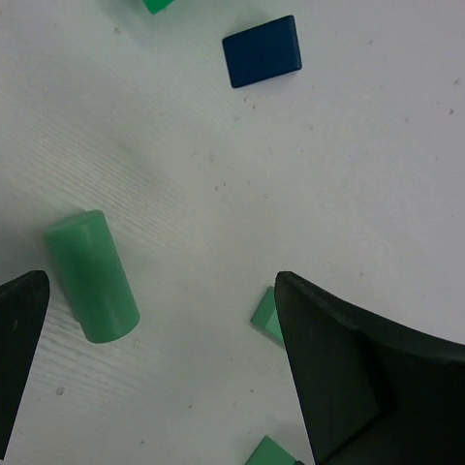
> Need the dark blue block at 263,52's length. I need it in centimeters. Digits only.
4.1
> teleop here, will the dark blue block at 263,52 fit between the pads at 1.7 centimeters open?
no
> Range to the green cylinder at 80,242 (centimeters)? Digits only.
16.5
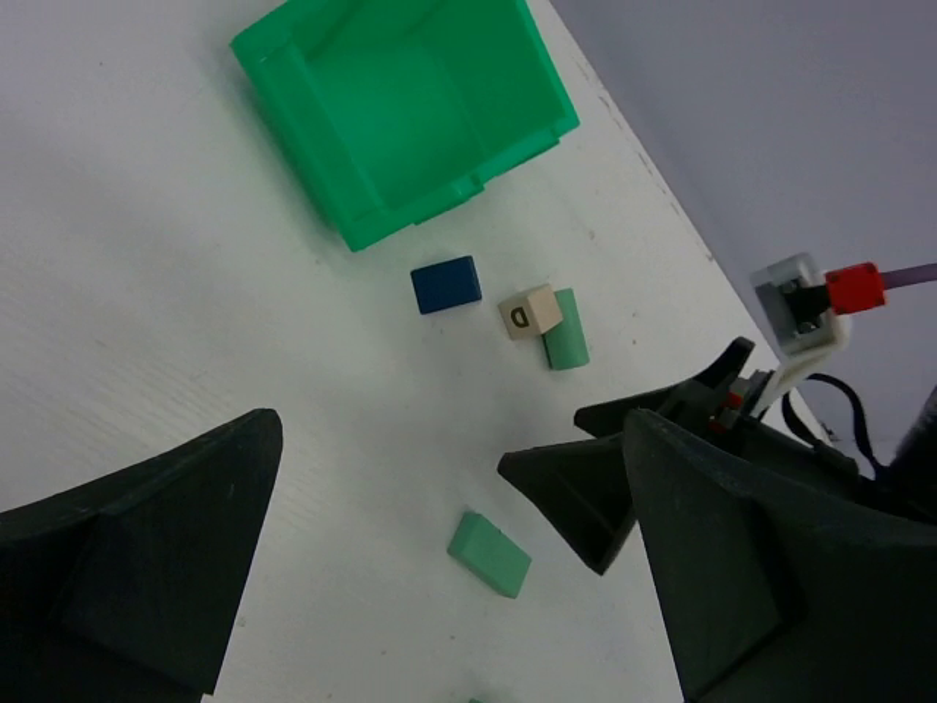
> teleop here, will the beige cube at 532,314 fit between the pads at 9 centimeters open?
yes
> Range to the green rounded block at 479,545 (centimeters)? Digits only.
35.4
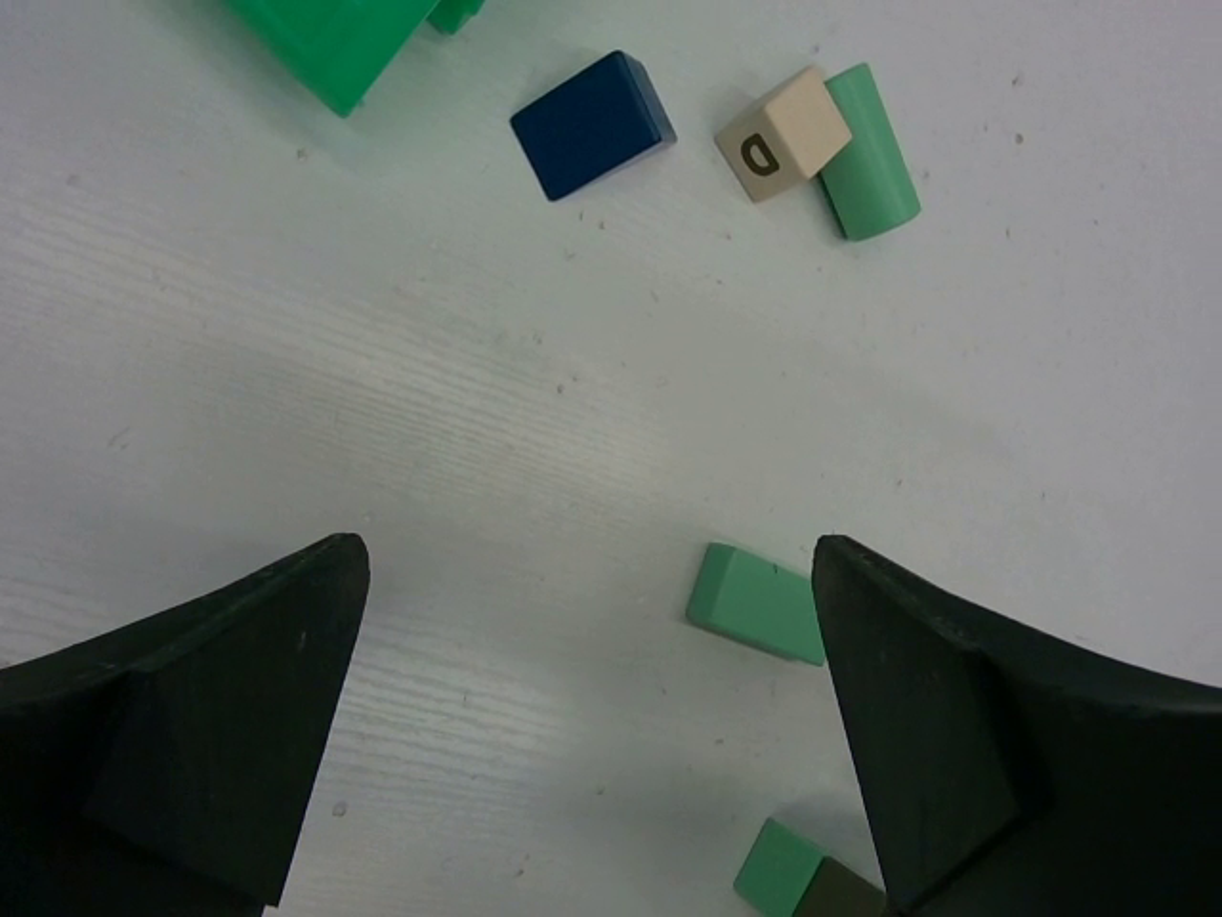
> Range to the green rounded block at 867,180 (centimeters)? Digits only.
27.5
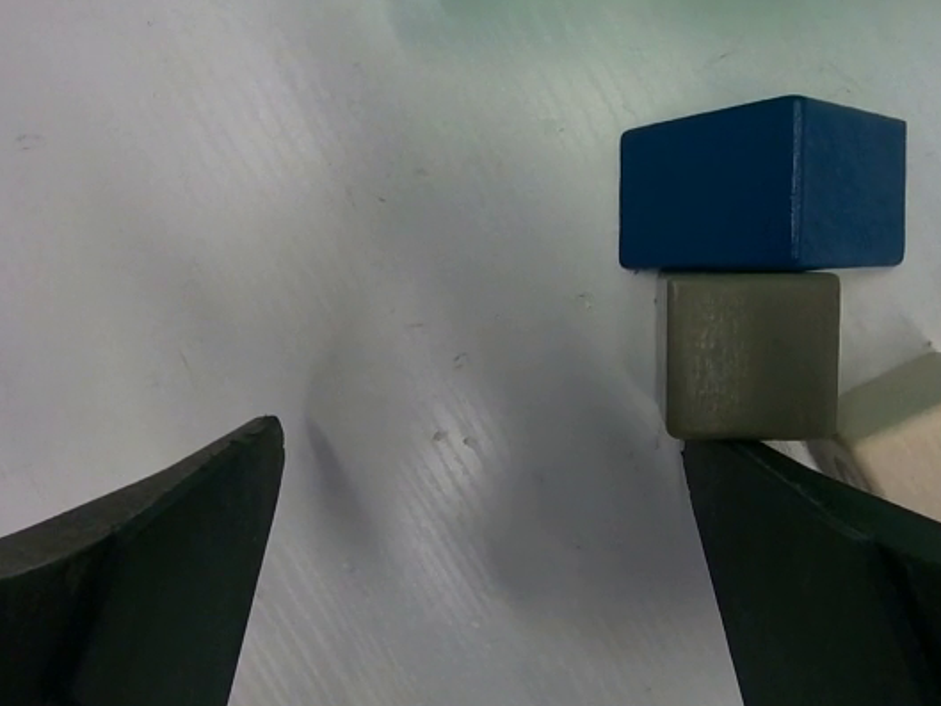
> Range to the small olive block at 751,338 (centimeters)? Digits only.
12.1
